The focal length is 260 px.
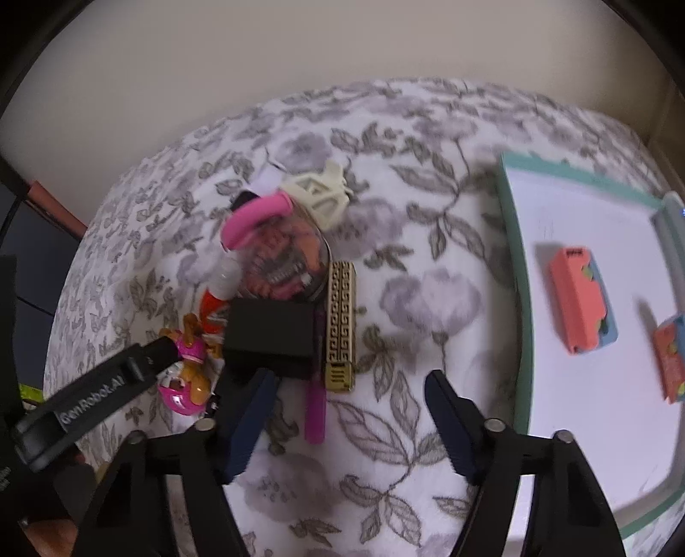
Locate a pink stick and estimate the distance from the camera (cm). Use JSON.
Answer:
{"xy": [316, 411], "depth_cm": 14.0}

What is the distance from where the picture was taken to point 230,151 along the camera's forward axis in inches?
11.68

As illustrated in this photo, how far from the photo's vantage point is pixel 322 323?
154mm

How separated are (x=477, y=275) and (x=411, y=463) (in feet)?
0.410

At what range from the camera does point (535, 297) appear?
140 millimetres

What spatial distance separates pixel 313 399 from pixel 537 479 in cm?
12.0

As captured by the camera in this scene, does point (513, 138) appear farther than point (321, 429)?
Yes

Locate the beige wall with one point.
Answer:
(300,47)

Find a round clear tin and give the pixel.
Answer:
[283, 262]

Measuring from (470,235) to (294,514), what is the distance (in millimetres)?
227

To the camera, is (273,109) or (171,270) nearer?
(171,270)

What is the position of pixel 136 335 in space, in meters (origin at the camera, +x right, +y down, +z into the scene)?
(-0.232, 0.036, 0.220)

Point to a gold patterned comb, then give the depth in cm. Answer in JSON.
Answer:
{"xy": [341, 326], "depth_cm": 15.0}

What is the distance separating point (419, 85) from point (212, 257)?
339mm

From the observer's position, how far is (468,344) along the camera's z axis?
14.6 centimetres

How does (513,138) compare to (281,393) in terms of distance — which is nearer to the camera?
(281,393)

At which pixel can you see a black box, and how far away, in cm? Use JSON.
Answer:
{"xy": [270, 339], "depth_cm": 13.4}

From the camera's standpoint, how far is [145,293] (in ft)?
0.778

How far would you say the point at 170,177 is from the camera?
1.083 feet

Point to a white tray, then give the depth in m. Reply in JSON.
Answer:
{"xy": [512, 240], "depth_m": 0.148}

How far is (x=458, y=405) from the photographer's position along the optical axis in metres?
0.083

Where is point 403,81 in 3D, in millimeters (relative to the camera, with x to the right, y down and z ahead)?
(80, -312, 270)

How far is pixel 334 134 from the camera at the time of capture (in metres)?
0.247
